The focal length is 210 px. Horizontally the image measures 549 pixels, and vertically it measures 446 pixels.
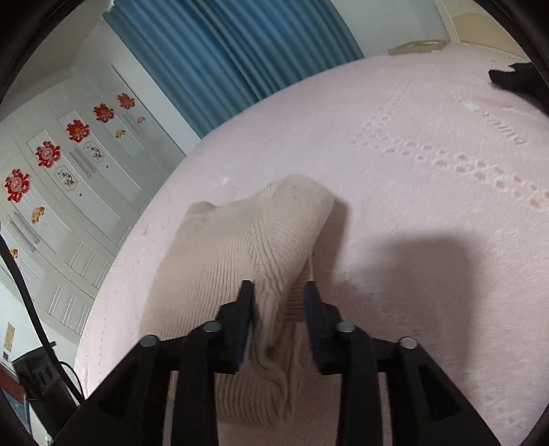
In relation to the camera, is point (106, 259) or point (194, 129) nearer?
point (106, 259)

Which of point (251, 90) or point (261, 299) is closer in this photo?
point (261, 299)

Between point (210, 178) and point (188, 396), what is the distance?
0.577 meters

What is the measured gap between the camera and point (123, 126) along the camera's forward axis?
4.975 feet

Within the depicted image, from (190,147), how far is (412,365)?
8.834ft

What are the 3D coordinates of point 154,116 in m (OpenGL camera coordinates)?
(-1.474, 1.392, -1.926)

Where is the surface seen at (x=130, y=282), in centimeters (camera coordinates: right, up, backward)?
(-37.2, -12.3, -42.8)

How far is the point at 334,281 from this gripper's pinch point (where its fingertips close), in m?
0.063

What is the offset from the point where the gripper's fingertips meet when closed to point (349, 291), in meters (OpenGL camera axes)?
(0.056, -0.010, -0.029)

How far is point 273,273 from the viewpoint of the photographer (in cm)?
13.0

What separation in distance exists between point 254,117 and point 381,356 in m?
1.025

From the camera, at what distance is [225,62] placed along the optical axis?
146.2cm

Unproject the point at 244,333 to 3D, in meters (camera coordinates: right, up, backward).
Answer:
(-0.014, -0.042, -0.080)

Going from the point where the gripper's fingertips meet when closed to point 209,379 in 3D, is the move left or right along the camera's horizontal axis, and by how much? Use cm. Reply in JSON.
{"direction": "left", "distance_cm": 2.2}

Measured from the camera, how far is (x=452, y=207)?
0.146 meters

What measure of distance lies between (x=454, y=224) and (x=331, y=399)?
16.9 cm

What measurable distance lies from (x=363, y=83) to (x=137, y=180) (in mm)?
1973

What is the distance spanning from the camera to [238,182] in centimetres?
42.4

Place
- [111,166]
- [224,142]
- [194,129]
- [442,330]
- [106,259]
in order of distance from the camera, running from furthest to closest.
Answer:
1. [194,129]
2. [111,166]
3. [106,259]
4. [224,142]
5. [442,330]

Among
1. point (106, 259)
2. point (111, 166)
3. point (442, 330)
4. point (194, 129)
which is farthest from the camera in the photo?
point (194, 129)

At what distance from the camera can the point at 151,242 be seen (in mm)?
511

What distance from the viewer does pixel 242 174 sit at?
1.460ft

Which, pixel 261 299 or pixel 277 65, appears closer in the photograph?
pixel 261 299

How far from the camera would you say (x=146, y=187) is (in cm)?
173.6

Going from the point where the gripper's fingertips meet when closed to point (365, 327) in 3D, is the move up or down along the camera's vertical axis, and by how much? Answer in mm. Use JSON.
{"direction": "down", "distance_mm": 31}

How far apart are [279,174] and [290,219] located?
0.677 feet

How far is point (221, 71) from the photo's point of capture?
153.2 cm
